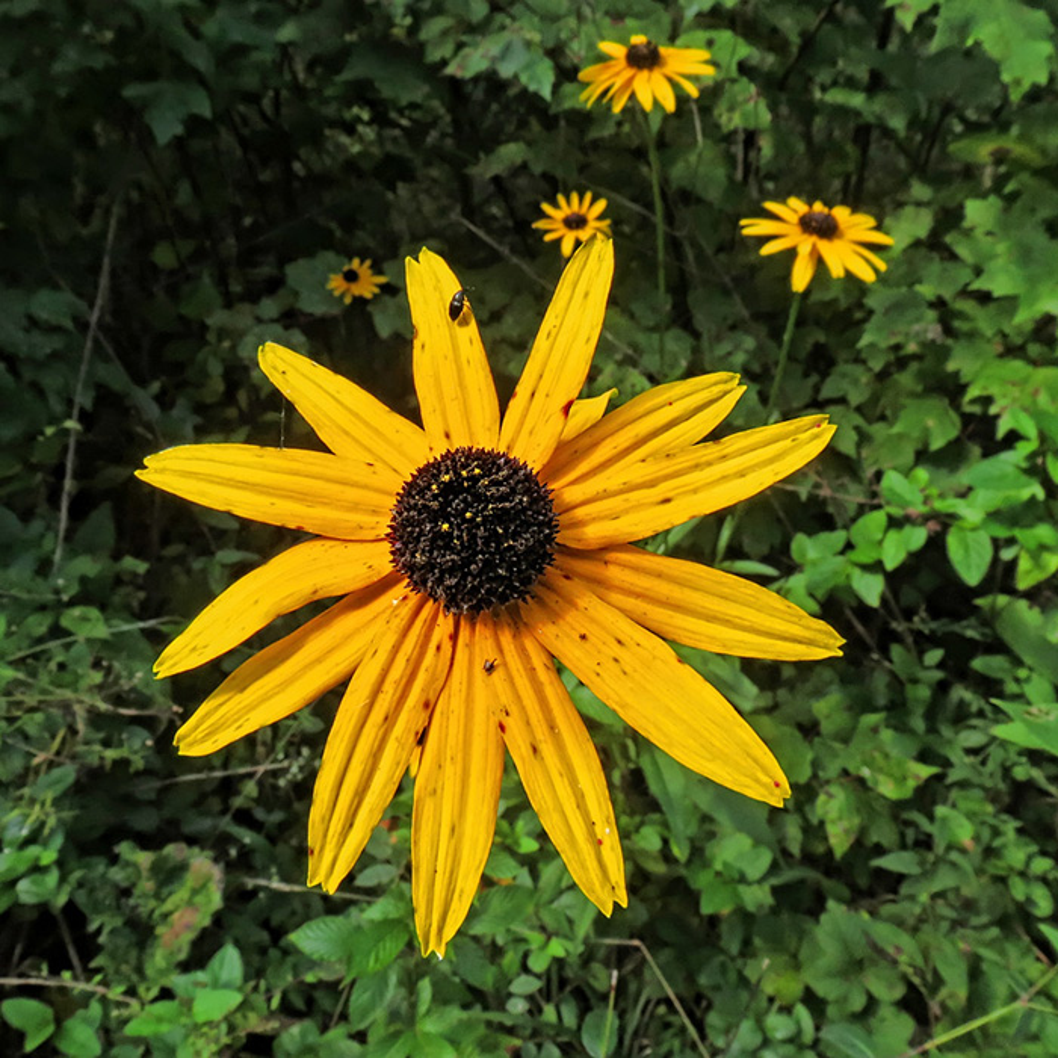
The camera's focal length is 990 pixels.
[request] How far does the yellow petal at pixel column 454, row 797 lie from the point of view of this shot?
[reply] It's 10.4cm away.
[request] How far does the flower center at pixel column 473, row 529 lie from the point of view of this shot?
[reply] It's 10.8cm away.
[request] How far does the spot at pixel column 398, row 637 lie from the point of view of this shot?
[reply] It's 11.0cm away.
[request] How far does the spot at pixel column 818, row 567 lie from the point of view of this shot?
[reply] It's 14.4cm away.
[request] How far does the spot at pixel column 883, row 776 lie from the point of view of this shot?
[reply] It's 15.0cm away.
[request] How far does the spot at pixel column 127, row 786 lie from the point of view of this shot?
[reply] It's 15.7cm away.
